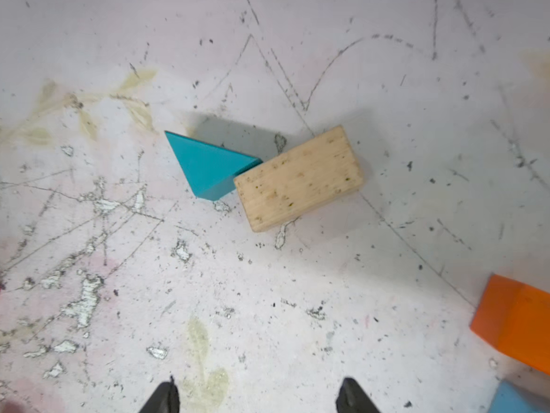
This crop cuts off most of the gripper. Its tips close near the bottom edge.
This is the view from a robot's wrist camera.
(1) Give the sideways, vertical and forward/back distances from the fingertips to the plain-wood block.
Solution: 22 millimeters to the right, 35 millimeters up, 87 millimeters forward
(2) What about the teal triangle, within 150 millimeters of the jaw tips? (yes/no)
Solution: yes
